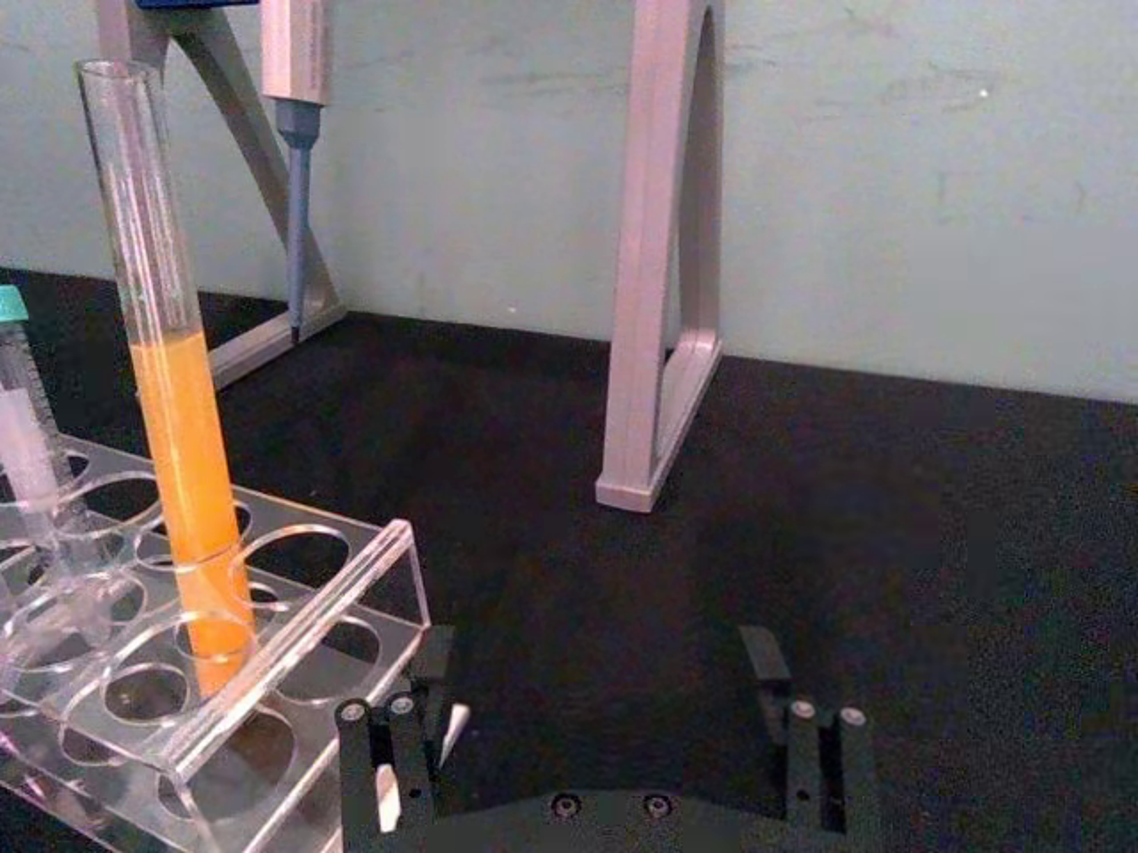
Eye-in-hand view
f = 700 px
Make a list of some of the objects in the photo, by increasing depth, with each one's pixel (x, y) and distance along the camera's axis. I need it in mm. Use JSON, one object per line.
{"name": "glass test tube", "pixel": [123, 105], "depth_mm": 162}
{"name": "pipette", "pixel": [296, 36], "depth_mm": 281}

